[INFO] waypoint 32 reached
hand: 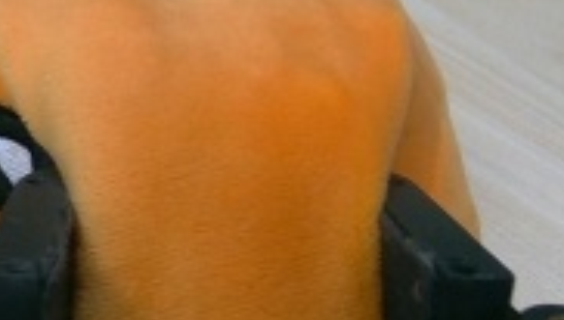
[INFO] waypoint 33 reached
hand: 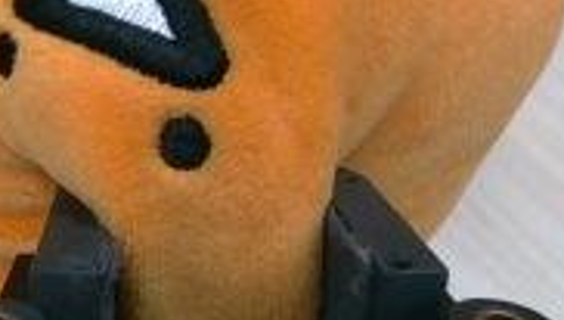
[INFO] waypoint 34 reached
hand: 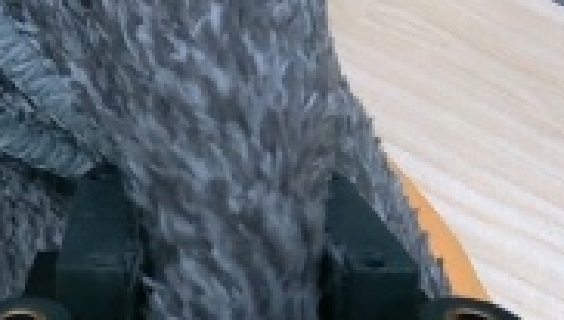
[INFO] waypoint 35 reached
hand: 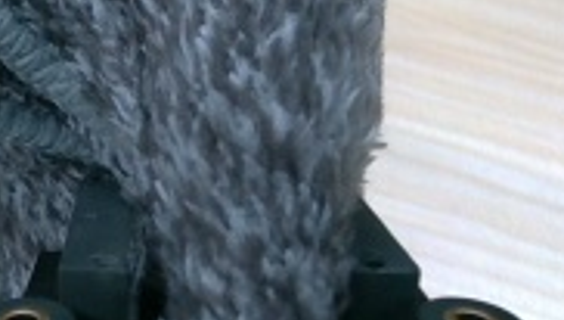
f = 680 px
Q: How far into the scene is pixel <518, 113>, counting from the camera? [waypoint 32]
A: 8.5 inches.
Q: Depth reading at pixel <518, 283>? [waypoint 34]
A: 9.9 inches.
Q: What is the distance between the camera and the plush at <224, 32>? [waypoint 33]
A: 2.9 inches.
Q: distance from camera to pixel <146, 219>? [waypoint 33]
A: 3.0 inches.
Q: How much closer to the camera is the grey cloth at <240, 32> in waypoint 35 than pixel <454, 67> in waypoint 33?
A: 1.0 inches.
